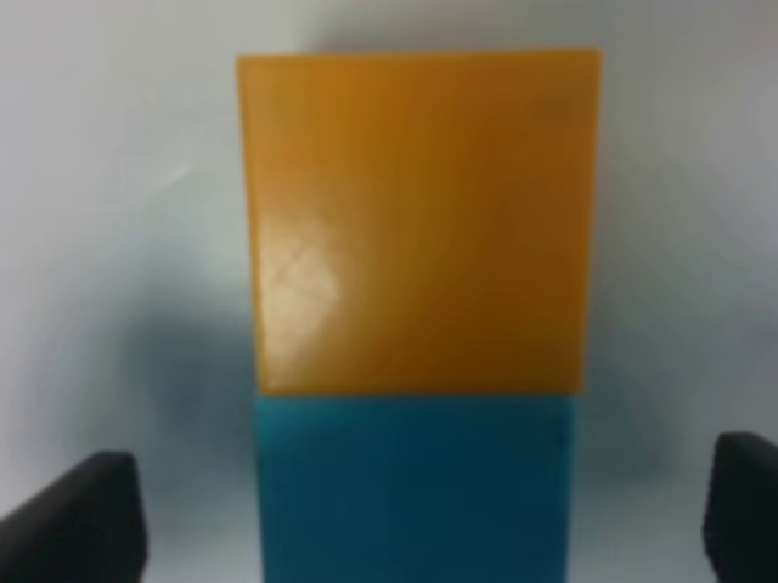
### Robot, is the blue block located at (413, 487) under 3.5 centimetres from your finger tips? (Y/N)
Y.

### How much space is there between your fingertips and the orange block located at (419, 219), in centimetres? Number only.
4.7

